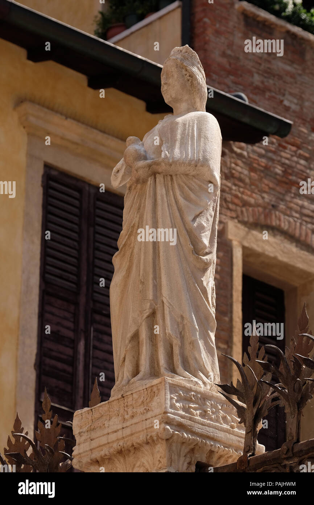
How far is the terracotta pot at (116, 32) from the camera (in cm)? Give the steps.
Opposite edges: (106, 37), (125, 26)
Actual size ≈ 24.3 cm
Size in pixels = √((125 − 106)² + (37 − 26)²) = 22 px
Focal length ≈ 1480 px
Depth = focal length × actual size ÷ size in pixels = 1480 × 24.3 ÷ 22 = 1634.7 cm
